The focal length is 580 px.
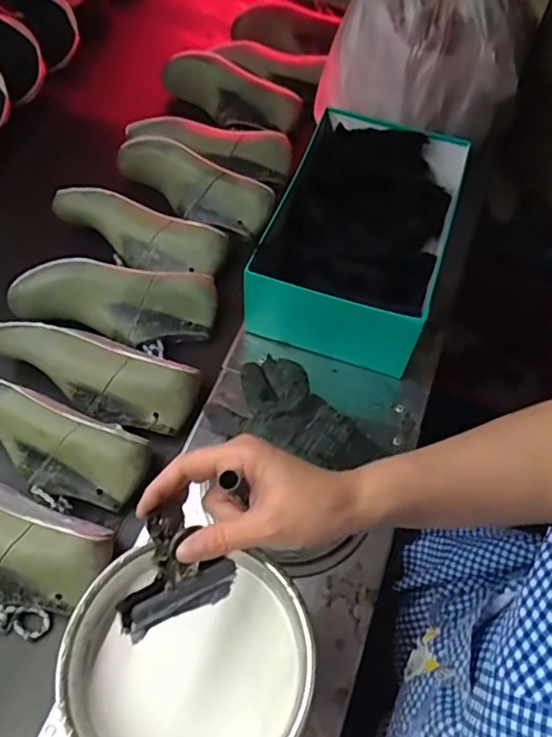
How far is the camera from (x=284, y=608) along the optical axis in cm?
44.6

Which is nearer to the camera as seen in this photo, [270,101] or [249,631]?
[249,631]

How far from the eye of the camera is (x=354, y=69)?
2.346 feet

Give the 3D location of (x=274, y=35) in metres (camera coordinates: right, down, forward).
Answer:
(-0.002, -0.562, 0.971)

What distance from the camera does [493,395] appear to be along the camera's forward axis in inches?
49.59

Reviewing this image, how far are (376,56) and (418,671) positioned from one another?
25.28 inches

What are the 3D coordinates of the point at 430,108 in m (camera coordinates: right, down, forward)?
(0.190, -0.319, 0.706)

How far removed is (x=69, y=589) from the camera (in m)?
0.513

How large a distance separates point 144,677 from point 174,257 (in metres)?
0.477

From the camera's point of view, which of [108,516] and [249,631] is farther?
[108,516]

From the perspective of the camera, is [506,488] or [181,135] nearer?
[506,488]

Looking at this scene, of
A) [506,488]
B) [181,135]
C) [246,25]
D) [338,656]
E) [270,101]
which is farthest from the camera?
[246,25]

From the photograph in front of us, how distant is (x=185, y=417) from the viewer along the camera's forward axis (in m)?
0.614

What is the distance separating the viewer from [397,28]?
0.626 m

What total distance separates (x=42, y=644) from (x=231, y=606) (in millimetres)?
204

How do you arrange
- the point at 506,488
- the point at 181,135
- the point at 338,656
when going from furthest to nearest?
the point at 181,135
the point at 338,656
the point at 506,488

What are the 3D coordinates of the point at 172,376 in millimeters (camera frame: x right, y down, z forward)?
(-110, 8, 608)

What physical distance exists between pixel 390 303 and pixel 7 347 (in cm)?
40.6

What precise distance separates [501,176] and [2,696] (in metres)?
1.064

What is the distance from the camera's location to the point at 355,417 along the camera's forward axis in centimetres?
63.1

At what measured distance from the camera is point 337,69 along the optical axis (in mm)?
739

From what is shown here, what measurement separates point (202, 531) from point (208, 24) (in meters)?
0.973

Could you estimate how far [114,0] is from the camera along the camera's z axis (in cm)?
113.4
